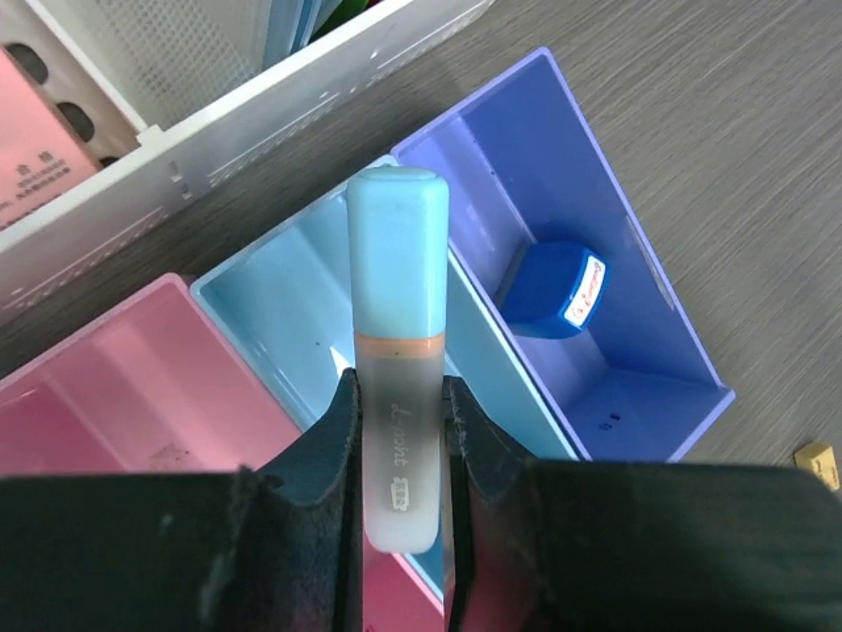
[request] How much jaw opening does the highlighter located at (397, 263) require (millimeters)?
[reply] 23 mm
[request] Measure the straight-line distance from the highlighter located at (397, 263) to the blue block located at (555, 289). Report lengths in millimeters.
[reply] 117 mm
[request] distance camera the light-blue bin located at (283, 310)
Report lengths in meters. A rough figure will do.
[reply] 0.23 m
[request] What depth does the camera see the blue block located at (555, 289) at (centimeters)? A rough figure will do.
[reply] 22 cm
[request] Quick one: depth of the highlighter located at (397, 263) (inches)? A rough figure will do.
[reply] 5 in
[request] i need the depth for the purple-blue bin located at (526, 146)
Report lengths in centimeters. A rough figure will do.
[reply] 23 cm
